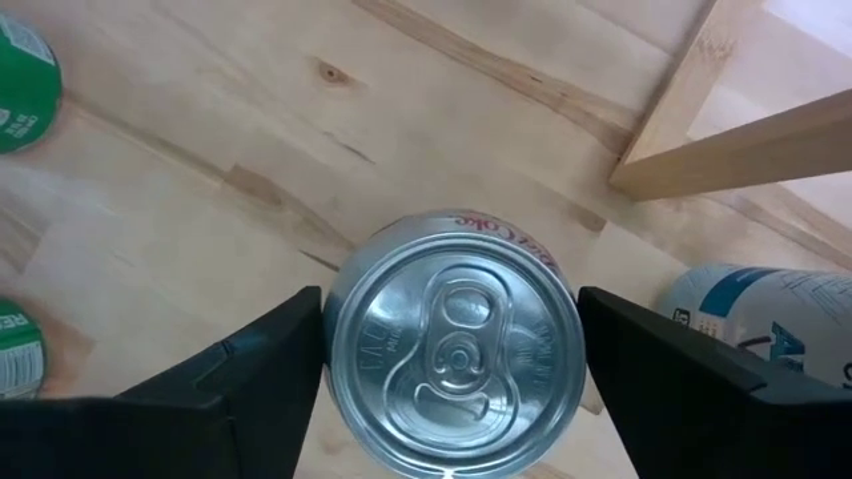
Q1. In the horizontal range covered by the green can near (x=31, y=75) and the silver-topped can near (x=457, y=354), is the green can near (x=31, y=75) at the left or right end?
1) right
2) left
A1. 2)

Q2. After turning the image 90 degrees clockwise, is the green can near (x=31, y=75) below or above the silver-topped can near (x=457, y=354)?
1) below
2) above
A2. 2)

